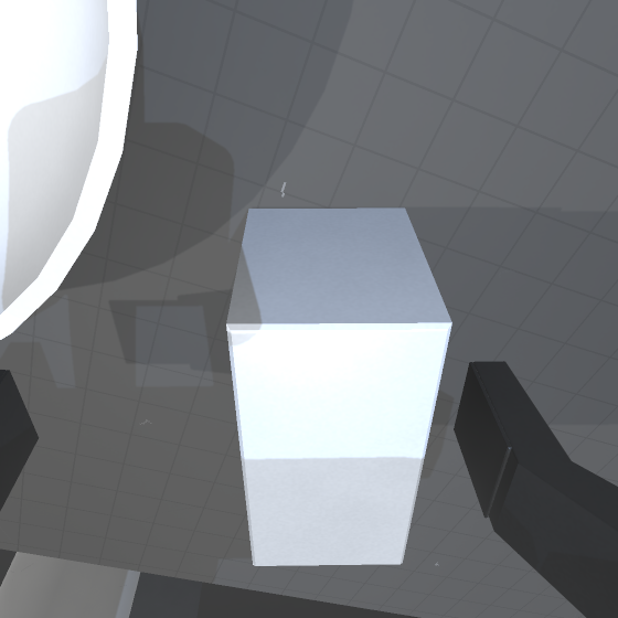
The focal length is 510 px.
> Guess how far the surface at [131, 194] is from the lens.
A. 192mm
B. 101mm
B
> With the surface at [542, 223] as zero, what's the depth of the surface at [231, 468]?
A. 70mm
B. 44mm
B
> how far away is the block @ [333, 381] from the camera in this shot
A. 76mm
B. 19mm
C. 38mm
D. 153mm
A
